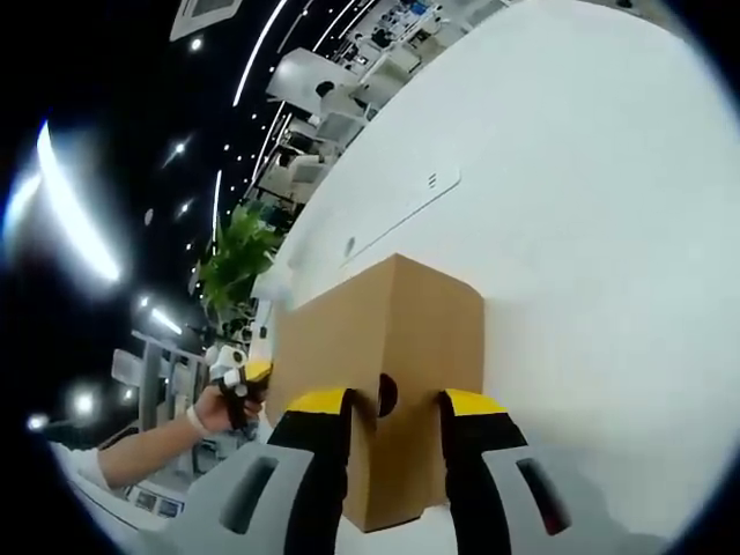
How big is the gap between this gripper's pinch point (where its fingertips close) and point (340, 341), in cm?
4.9

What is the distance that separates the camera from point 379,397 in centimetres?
10.1

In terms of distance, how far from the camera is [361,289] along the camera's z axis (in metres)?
0.15

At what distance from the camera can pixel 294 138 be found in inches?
187.93

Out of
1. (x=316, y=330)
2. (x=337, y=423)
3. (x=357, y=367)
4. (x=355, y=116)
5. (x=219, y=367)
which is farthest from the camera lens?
(x=355, y=116)

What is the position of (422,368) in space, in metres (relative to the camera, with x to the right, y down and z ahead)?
(0.018, 0.043, 0.118)

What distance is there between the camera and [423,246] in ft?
0.90

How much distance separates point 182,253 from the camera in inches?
156.96

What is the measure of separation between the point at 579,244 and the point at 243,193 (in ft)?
22.11

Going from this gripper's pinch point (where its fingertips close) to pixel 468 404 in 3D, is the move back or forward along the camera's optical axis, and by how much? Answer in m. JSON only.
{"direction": "back", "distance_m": 0.035}

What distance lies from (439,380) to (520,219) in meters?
0.14

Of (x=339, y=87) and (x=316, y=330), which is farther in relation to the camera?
(x=339, y=87)

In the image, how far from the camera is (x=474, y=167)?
0.787ft

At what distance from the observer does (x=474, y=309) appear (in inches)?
6.53

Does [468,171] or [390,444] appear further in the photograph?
[468,171]

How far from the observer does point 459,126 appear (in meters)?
0.29

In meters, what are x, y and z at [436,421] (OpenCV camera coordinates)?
(0.026, 0.072, 0.110)

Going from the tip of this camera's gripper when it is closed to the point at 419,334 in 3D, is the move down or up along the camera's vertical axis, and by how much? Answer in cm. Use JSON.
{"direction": "up", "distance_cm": 2.8}

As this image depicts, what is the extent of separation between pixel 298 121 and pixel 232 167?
6.104 ft

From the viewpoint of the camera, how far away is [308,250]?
0.77 metres

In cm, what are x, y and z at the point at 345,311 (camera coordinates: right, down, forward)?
(-2.7, 1.9, 15.9)

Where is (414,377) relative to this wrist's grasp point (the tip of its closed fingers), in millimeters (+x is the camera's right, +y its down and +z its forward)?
(3, -9, -15)

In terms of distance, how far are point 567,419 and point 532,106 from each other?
296mm

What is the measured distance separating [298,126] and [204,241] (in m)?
3.54

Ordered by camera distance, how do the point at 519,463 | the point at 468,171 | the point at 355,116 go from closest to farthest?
the point at 519,463 → the point at 468,171 → the point at 355,116

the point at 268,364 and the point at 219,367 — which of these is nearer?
the point at 268,364

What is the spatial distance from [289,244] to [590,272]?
4.306 feet
